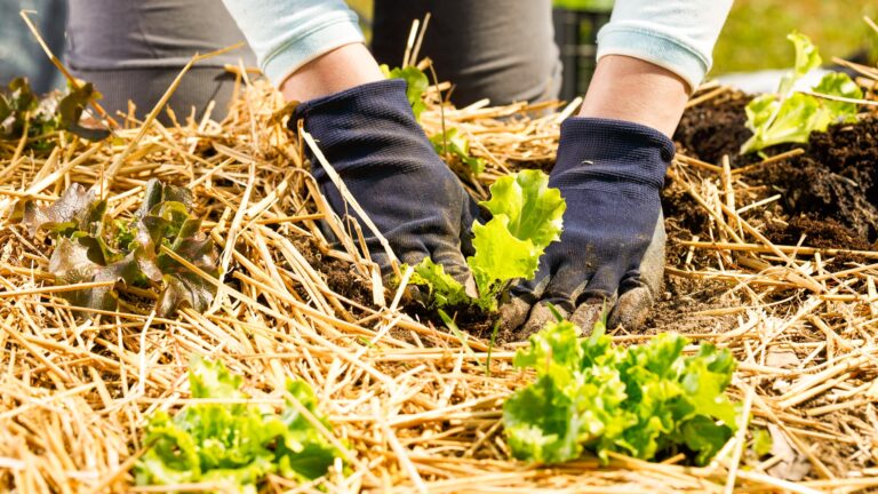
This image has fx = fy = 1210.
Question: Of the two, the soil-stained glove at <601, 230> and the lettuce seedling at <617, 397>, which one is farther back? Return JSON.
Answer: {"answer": "soil-stained glove"}

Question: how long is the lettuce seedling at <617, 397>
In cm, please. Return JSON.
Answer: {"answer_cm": 15.1}

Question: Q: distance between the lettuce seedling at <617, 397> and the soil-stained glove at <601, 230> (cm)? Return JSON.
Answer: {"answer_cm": 26.2}

